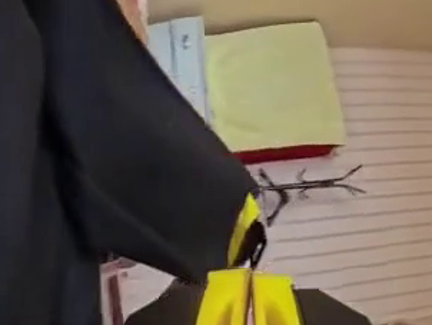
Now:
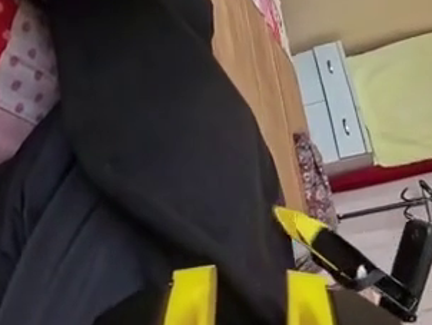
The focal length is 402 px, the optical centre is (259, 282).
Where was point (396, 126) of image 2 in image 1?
[243, 112]
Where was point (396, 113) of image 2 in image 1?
[246, 99]
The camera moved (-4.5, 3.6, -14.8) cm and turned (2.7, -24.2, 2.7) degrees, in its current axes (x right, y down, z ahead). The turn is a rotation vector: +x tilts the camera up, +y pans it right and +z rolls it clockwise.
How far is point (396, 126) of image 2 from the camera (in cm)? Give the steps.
Match in image 1: (243, 112)
Lens distortion: too large to triangulate
Depth ≈ 335.7 cm
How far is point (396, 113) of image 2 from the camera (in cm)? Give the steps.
Match in image 1: (246, 99)
Lens distortion: too large to triangulate
Depth ≈ 334.4 cm
